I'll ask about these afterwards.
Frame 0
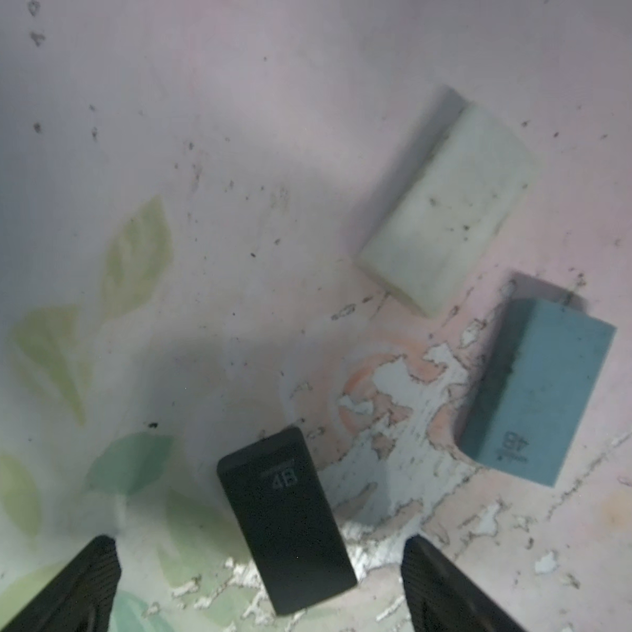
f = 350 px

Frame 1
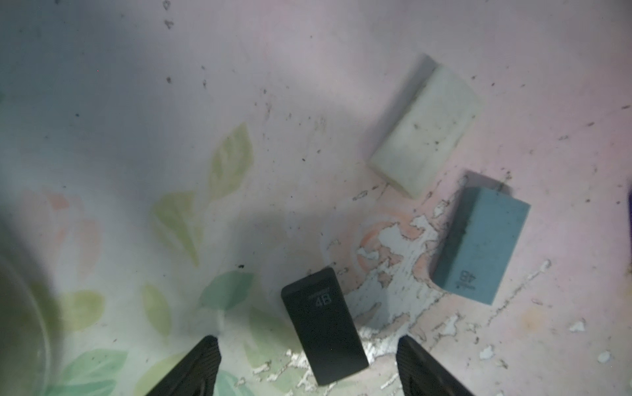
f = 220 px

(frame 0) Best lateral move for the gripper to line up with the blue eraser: right.
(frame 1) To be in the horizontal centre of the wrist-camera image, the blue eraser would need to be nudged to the left.
